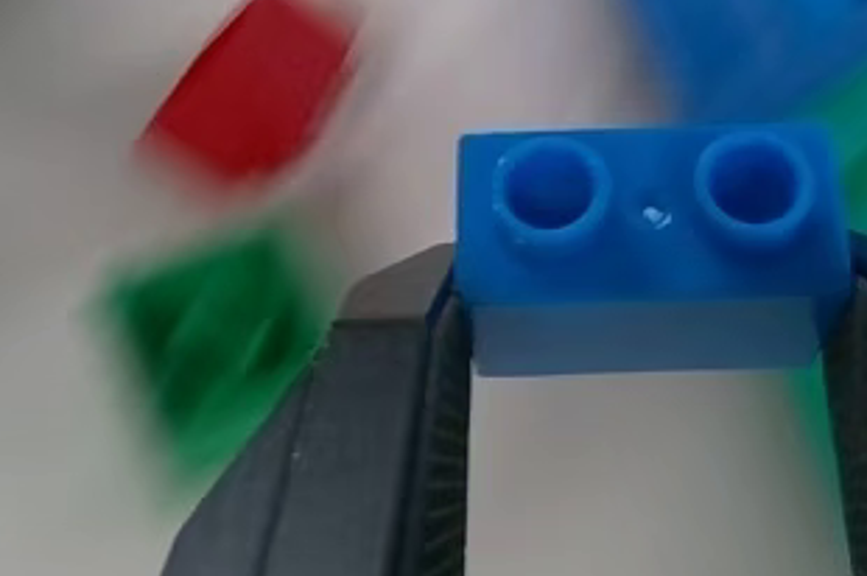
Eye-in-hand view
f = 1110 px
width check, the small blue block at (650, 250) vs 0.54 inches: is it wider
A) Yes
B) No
A
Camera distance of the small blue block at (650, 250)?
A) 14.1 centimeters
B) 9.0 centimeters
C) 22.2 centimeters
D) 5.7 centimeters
B
